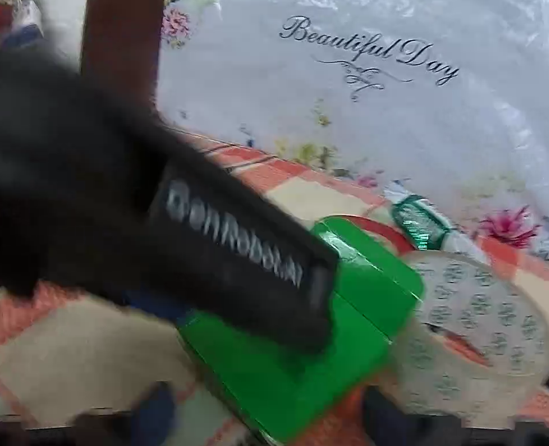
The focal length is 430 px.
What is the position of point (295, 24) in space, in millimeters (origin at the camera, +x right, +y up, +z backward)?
(19, 190, -378)

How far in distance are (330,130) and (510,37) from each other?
0.19m

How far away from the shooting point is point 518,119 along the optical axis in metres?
0.32

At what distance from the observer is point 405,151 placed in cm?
36.8

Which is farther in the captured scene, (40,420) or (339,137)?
(339,137)

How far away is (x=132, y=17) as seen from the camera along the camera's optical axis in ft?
1.51

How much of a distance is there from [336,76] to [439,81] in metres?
0.09

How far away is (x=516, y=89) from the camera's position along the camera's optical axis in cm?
30.9

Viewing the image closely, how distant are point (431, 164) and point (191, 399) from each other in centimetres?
30.1

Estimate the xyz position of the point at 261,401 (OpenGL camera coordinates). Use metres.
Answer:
(-0.004, -0.056, -0.128)

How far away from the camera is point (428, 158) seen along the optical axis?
0.36 m

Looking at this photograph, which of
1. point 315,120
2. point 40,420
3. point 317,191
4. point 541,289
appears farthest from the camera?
point 315,120

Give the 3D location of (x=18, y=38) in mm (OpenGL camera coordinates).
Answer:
(-368, 286, -507)

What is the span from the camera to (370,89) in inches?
14.43

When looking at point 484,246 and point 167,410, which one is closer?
point 167,410

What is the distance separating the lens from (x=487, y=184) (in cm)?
34.2

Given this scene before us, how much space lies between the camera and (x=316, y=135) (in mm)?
404

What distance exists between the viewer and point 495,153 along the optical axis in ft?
1.09

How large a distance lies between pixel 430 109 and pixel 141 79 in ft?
1.08

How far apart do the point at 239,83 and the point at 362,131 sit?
0.14 m

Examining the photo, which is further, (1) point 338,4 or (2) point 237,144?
(2) point 237,144

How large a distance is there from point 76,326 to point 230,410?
0.226ft

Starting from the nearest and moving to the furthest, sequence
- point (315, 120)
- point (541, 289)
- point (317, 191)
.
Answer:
1. point (541, 289)
2. point (317, 191)
3. point (315, 120)
